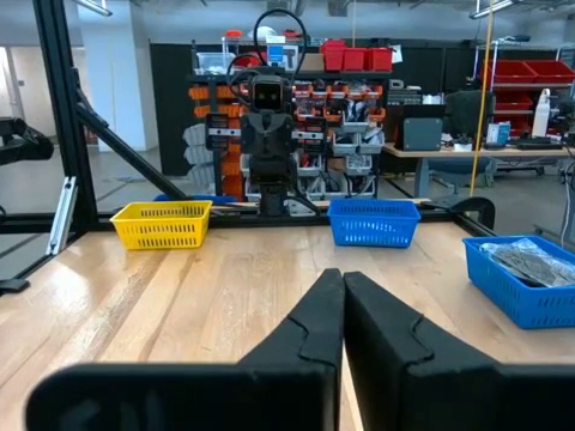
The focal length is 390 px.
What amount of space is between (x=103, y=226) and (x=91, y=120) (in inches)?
7.84

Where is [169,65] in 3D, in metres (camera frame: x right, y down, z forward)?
(-1.108, -1.415, 3.717)

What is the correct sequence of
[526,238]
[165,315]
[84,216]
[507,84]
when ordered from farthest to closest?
[507,84]
[84,216]
[526,238]
[165,315]

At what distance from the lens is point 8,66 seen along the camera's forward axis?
4140mm

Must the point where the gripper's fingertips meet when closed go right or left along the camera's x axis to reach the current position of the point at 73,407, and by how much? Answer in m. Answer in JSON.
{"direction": "left", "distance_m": 0.034}

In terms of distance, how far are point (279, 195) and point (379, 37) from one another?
4091 millimetres

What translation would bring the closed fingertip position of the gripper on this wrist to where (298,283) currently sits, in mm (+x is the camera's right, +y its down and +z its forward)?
(2, 74, 433)

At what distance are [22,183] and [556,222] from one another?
450.1 cm

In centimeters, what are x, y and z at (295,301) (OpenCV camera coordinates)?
(1.0, 10.9, 49.5)

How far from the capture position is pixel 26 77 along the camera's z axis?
14.028 feet

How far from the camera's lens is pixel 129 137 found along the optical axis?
4528 mm

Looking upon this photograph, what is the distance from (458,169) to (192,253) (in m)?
2.26

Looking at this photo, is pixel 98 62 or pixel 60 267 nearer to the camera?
pixel 60 267

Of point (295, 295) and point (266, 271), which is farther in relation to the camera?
point (266, 271)

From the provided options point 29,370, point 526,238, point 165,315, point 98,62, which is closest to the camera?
point 29,370

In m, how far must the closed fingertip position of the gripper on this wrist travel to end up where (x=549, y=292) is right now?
0.41

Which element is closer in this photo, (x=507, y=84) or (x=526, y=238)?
(x=526, y=238)

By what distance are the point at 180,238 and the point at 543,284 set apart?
0.53m

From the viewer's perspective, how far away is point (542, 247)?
0.53m

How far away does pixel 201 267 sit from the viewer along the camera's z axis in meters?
0.59

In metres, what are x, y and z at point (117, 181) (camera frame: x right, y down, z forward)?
(-1.536, -0.308, 3.591)

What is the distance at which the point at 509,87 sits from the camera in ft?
13.01

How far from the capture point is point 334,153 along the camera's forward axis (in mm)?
2348

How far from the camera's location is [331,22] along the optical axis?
4266 mm

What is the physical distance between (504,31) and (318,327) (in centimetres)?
526.2

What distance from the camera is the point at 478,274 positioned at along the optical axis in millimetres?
510

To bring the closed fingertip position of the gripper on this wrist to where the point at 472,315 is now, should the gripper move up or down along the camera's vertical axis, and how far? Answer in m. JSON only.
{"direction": "down", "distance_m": 0.099}
